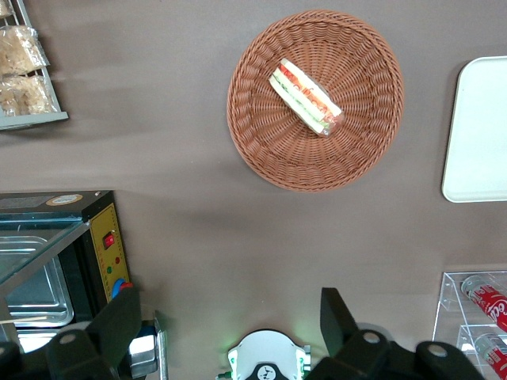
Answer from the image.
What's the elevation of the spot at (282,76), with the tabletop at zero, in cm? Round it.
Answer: 5 cm
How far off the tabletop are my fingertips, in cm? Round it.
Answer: 45 cm
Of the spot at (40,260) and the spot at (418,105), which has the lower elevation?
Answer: The spot at (418,105)
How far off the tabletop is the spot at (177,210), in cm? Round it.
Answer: 0 cm
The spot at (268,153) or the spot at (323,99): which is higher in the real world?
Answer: The spot at (323,99)
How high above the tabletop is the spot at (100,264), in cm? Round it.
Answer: 11 cm
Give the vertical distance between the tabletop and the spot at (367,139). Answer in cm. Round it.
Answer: 3 cm
